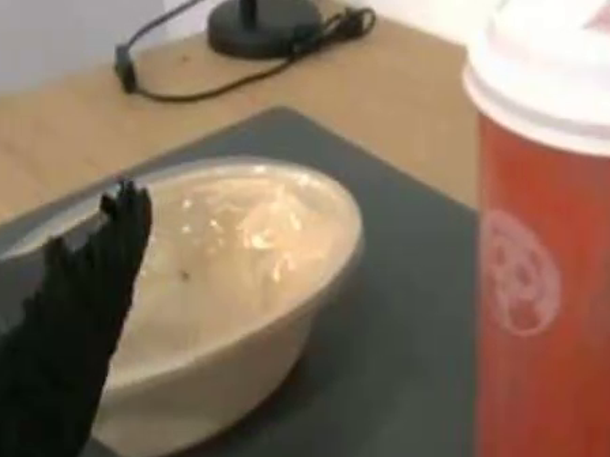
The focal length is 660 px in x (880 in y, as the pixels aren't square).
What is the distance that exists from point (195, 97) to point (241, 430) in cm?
38.7

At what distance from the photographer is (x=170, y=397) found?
308 millimetres

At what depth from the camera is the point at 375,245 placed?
19.34 inches

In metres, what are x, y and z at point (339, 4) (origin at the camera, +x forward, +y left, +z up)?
(0.944, -0.051, 0.241)

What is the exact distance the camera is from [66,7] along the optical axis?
1135mm

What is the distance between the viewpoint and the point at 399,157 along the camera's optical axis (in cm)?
59.3

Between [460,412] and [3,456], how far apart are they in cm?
31.3

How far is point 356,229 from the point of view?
38.0 cm

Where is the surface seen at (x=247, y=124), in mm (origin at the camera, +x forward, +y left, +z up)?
(647, 55, 76)

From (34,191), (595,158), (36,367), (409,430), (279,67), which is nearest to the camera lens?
(36,367)

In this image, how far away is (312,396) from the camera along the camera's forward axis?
1.259 feet

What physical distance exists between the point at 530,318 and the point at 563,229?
0.03 m

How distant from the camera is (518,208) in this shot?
216 mm

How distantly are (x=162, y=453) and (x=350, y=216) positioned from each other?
0.14 meters

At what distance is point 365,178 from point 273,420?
0.23 m

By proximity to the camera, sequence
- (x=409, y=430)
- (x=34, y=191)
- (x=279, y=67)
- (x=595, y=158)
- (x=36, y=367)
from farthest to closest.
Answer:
(x=279, y=67) → (x=34, y=191) → (x=409, y=430) → (x=595, y=158) → (x=36, y=367)

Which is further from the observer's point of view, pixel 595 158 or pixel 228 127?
pixel 228 127

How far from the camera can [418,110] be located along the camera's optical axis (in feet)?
2.17

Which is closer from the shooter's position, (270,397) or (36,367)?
(36,367)

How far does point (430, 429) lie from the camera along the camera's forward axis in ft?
1.18

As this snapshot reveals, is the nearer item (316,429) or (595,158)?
(595,158)

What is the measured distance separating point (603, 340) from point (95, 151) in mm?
509

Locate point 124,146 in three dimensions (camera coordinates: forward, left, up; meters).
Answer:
(0.631, 0.166, 0.058)
